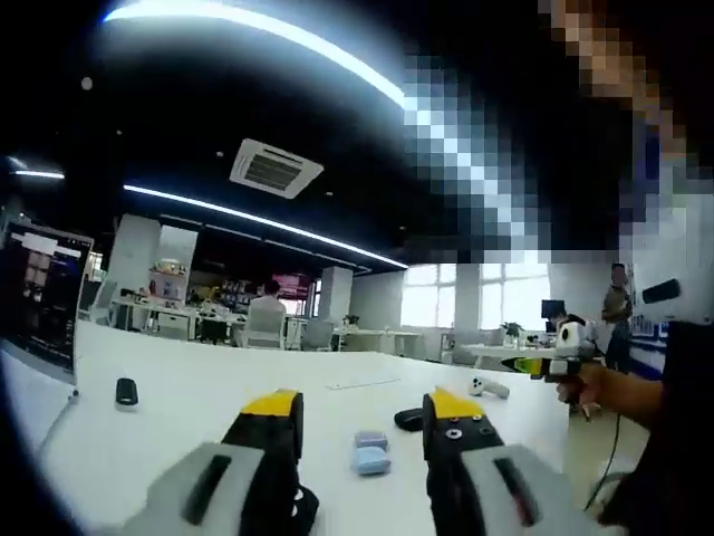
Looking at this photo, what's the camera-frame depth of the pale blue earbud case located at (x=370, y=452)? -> about 0.250 meters
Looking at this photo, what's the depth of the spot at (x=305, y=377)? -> about 0.674 meters
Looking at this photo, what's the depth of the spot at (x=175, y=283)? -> about 2.841 meters
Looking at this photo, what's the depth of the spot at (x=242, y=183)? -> about 2.449 meters
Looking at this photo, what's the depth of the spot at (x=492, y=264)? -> about 4.363 meters
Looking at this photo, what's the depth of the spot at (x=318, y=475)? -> about 0.210 meters
